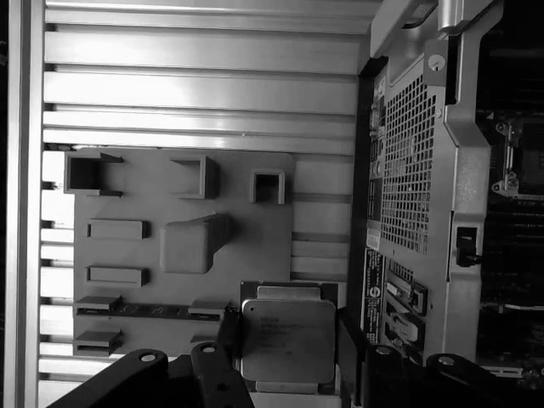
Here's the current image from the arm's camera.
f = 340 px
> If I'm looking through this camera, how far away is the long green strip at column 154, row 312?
roughly 12.6 inches
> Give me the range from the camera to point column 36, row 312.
roughly 13.6 inches
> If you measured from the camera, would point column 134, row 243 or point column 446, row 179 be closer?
point column 446, row 179
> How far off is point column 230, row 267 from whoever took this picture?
roughly 13.2 inches
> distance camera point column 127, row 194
roughly 13.1 inches
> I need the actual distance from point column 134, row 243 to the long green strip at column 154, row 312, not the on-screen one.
roughly 2.8 inches
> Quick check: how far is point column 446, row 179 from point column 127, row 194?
roughly 11.1 inches
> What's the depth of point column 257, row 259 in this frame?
roughly 13.1 inches
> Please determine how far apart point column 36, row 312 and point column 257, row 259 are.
roughly 9.4 inches
